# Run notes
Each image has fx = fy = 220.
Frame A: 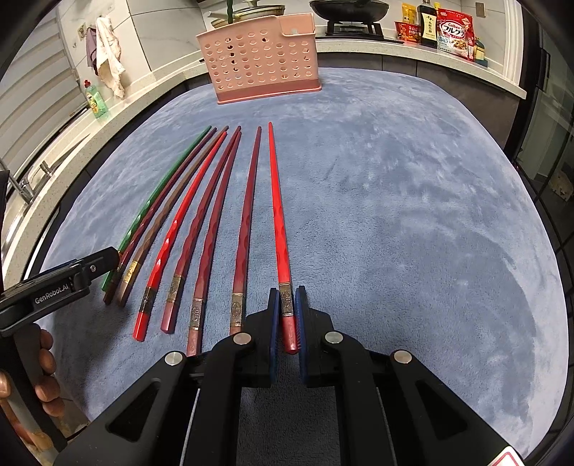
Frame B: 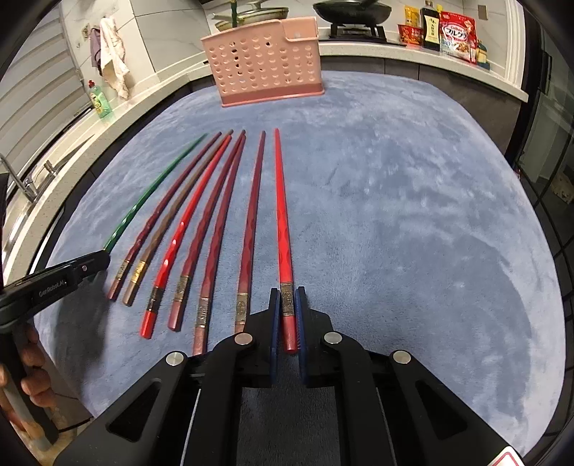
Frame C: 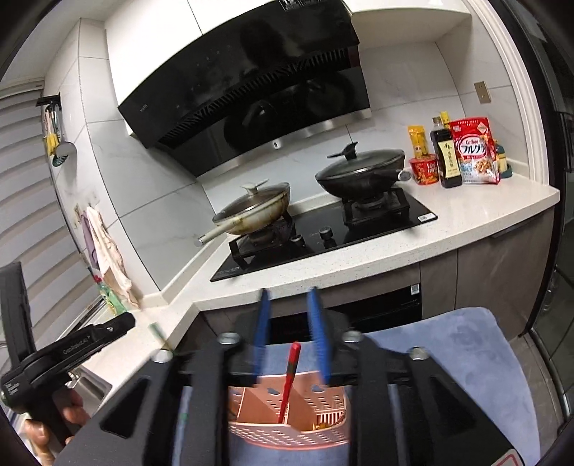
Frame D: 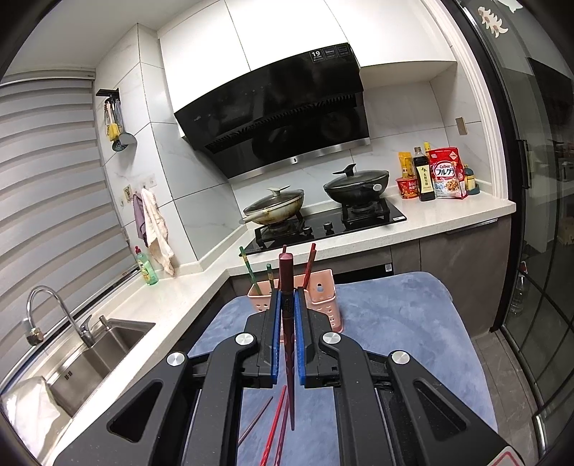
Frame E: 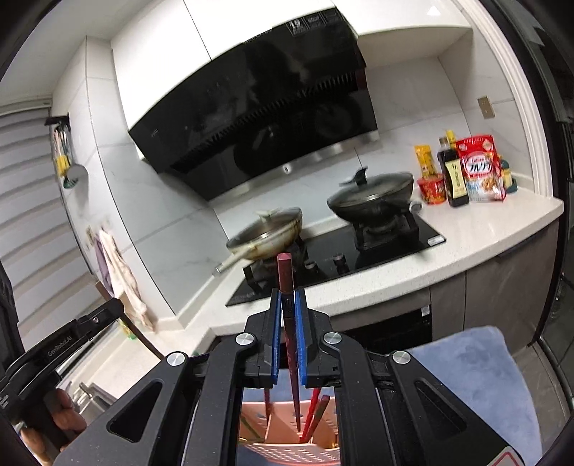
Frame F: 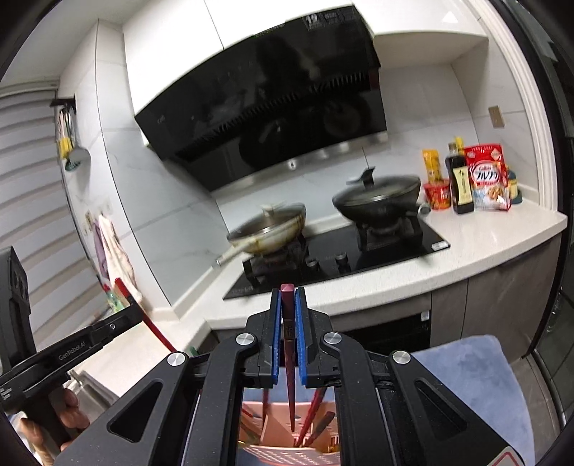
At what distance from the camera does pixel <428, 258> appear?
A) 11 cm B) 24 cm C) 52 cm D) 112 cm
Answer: C
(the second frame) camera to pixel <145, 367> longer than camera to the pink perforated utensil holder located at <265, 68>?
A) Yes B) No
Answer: B
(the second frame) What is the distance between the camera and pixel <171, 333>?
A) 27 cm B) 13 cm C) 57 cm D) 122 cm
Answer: B
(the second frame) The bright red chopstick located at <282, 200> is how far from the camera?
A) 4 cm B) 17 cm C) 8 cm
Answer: B
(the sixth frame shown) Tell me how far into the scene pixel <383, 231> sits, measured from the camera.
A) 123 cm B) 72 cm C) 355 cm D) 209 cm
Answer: B
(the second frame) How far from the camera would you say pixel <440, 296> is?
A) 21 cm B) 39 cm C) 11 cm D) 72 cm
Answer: C
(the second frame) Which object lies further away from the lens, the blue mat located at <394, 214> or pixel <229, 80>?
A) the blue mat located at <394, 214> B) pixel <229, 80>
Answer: B
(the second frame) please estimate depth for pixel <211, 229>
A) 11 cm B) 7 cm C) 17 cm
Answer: C
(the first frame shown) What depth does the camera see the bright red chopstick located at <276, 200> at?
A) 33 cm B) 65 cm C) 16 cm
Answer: C
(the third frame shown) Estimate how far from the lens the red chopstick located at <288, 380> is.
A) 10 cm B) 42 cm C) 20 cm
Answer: C
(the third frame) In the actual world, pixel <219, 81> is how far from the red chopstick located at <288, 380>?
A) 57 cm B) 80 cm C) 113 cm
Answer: B
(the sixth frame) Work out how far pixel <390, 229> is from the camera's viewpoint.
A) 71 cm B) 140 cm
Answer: A
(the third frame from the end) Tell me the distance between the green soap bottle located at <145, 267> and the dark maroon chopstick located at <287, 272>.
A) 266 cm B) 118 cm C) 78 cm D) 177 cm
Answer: B
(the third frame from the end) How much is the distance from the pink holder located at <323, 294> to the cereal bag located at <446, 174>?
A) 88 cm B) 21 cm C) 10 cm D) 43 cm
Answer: A
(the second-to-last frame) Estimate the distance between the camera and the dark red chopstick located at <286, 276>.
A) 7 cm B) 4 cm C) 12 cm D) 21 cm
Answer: C
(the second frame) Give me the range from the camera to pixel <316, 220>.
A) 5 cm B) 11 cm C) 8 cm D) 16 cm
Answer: D
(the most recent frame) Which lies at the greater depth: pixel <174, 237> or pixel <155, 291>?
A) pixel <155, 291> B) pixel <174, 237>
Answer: B
